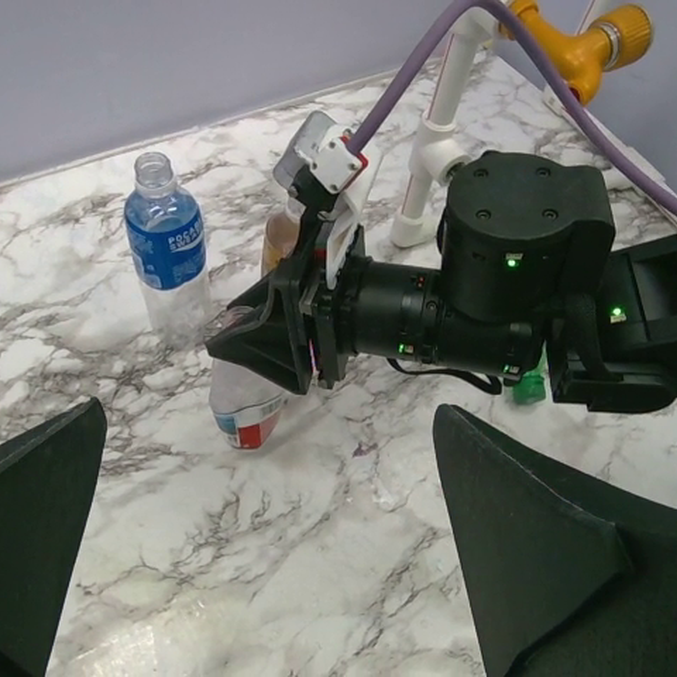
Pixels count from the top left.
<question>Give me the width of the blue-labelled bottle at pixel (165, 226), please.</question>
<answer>61 mm</answer>
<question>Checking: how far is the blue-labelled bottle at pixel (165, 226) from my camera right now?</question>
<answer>436 mm</answer>
